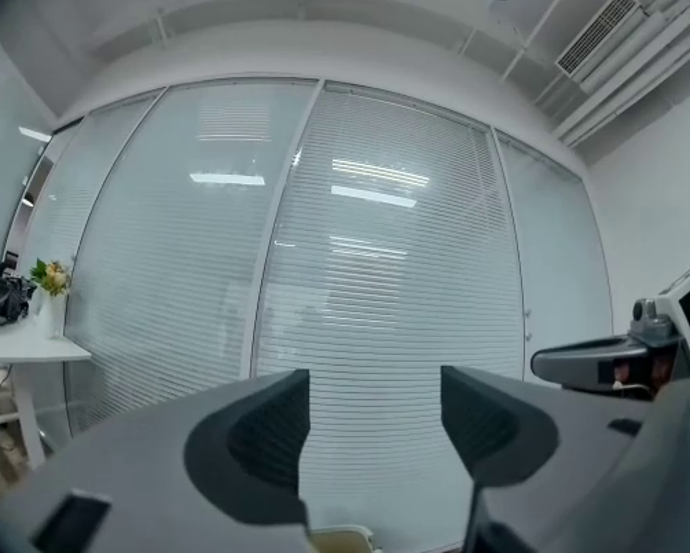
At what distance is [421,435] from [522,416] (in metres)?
0.744

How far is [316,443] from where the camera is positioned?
0.546 meters

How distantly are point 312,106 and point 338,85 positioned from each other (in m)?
0.191

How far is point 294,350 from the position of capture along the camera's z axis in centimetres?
58.4

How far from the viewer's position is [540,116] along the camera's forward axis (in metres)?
0.946

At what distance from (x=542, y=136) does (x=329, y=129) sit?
57.74 inches

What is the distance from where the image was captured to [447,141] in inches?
29.86

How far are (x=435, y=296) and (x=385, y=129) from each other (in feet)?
2.265

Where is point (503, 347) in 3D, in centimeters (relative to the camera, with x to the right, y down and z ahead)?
(58.5, 27.4, 61.9)

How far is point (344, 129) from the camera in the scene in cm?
71.2

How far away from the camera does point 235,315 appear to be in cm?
57.9

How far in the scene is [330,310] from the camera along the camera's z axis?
0.608 meters

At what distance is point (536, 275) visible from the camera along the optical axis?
26.97 inches

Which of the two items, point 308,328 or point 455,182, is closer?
point 308,328

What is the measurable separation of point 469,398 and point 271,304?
1.956 feet

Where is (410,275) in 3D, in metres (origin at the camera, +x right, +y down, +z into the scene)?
(0.208, -0.002, 0.640)

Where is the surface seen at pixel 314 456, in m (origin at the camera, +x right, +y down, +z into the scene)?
(-0.115, 0.558, 0.538)

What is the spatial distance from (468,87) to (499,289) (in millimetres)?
1268

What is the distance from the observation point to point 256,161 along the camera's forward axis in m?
0.653

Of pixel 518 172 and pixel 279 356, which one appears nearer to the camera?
pixel 279 356
